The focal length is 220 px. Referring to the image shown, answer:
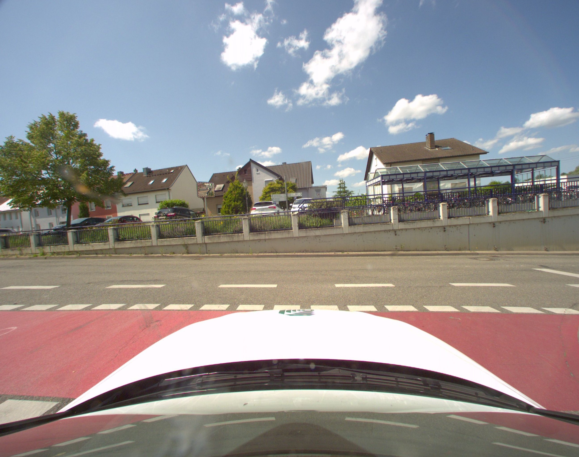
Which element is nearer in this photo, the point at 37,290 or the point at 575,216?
the point at 37,290

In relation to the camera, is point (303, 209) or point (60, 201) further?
point (60, 201)

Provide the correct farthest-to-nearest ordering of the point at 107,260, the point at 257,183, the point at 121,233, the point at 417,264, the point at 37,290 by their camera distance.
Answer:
the point at 257,183
the point at 121,233
the point at 107,260
the point at 417,264
the point at 37,290

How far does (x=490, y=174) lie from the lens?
599 inches

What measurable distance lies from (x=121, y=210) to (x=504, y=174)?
167ft

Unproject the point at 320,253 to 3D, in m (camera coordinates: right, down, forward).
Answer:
(1.35, 1.30, 11.04)

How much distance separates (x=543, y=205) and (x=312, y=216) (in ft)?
38.7

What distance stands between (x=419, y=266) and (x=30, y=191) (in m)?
22.5

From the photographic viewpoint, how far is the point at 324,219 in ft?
37.9

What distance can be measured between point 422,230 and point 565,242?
7.48 metres

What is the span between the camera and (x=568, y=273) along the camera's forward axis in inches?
270

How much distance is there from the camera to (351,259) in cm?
976

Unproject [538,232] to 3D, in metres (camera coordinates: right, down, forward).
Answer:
(12.68, 0.29, 11.23)

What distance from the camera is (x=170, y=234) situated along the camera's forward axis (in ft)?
38.7

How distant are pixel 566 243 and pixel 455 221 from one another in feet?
19.6

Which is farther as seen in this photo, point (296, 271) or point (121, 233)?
point (121, 233)

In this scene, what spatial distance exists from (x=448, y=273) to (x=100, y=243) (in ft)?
54.7

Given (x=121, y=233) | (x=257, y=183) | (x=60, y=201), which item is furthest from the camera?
(x=257, y=183)

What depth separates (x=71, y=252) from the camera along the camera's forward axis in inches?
489

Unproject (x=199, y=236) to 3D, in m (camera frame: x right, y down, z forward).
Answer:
(-4.97, 0.48, 11.48)

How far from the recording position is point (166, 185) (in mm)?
35975

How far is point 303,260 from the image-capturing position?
9.64 metres

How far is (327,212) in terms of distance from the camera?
11.2 metres
